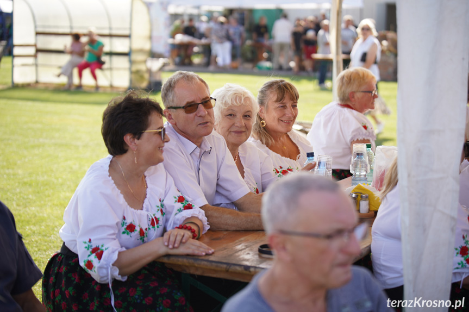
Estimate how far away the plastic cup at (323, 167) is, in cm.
365.0
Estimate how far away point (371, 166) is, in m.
4.215
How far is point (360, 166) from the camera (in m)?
4.000
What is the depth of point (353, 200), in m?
3.086
